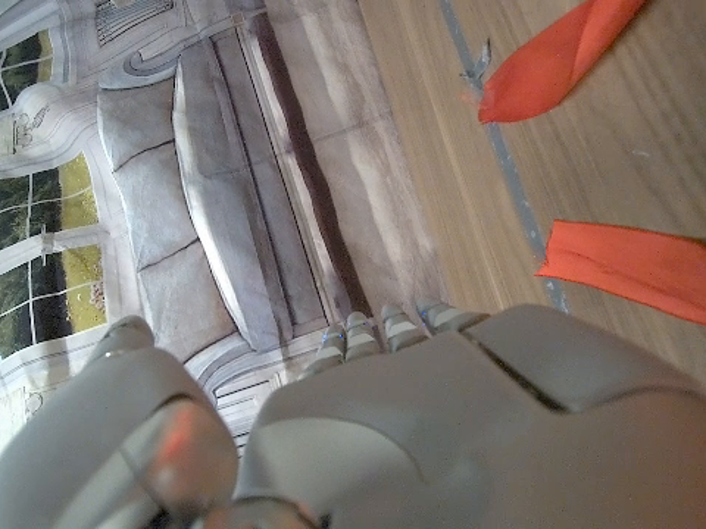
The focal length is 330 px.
Question: Depth estimate for the point at column 380, row 172, please. Give it in mm. Answer in JSON.
Answer: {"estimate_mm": 570}

Question: am i right that the point at column 658, row 240 is further from camera than the point at column 302, row 274
Answer in JSON.
Answer: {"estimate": false}

Question: how far the point at column 380, row 172 from the point at column 486, row 58
Give it in mm. Answer in JSON.
Answer: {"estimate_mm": 300}

Question: From the camera, how far is the point at column 577, row 40 in mm? Answer in JSON.
Answer: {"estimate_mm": 189}

Question: How much larger is the depth of the point at column 486, row 58 than that of the point at column 592, row 56 in mm? Answer in JSON.
Answer: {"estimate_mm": 102}

